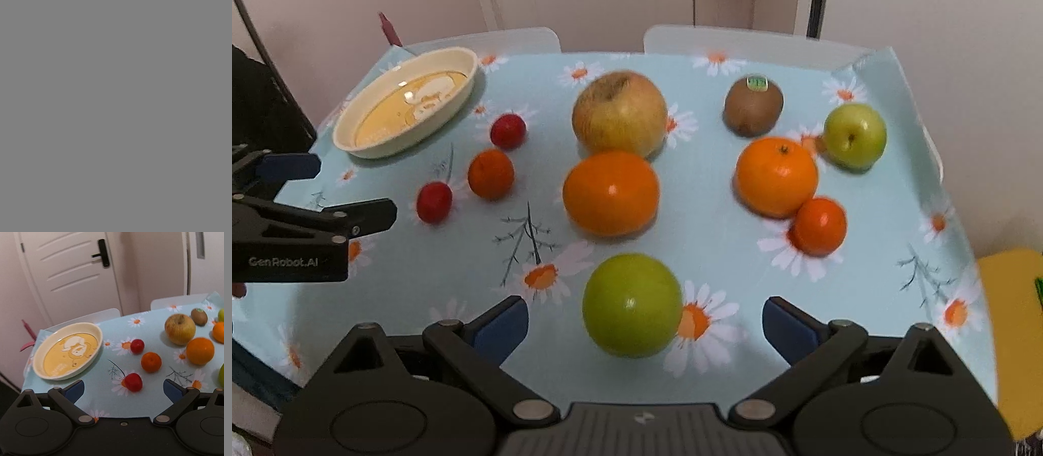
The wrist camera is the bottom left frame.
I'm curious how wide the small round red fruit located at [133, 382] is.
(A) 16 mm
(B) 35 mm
B
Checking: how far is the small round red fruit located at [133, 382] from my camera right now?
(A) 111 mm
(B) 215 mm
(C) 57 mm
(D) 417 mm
B
